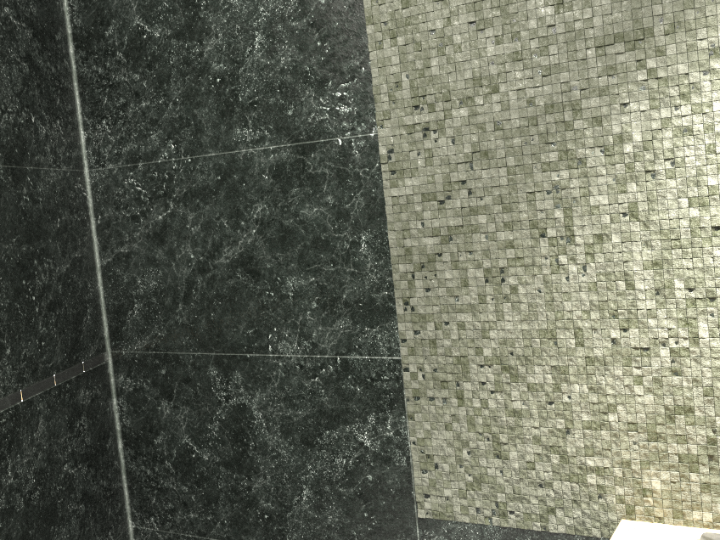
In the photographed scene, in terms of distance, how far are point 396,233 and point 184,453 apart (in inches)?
39.3

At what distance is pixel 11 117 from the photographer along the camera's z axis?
6.70 ft

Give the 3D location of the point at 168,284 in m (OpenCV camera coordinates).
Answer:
(-0.54, 0.04, 2.25)

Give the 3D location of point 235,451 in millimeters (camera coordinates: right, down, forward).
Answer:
(-340, 507, 2194)

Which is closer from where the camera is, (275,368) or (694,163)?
(694,163)

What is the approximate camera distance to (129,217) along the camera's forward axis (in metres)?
2.31

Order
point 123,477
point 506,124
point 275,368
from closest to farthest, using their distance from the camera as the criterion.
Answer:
point 506,124 < point 275,368 < point 123,477

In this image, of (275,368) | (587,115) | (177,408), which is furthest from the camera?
(177,408)

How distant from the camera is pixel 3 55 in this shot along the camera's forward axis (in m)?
2.03

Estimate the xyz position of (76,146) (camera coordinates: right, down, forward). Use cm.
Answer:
(-82, -37, 235)

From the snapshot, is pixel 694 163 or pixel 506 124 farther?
pixel 506 124

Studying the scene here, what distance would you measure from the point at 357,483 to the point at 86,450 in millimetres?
813

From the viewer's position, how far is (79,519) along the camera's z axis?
221 centimetres

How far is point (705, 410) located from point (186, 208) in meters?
1.46

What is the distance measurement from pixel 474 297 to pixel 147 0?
1.25 meters

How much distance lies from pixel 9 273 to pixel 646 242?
152 cm

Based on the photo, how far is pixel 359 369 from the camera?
1.92 meters

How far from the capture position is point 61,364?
7.16ft

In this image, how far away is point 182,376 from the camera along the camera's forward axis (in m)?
2.27

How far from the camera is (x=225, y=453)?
2.22 meters

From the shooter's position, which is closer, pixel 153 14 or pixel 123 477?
pixel 153 14

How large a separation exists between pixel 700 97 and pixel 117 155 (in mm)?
1653

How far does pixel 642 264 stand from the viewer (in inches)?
57.7
